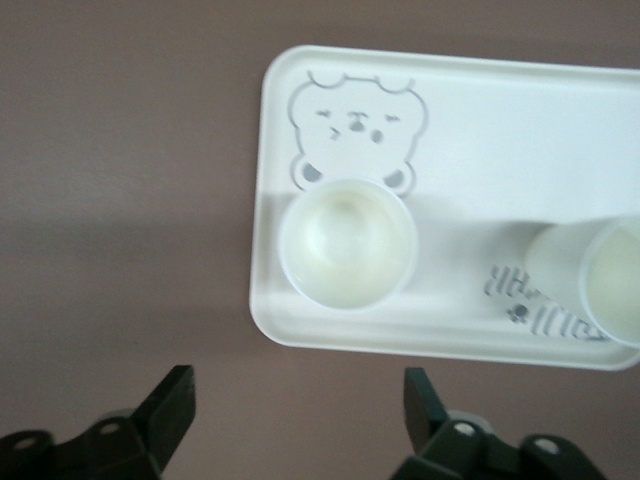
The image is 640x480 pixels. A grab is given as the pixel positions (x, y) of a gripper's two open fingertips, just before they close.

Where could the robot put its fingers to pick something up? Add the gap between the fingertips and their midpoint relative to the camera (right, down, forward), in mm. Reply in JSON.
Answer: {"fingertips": [[276, 226], [417, 223]], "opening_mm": 87, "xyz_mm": [14, -12, 240]}

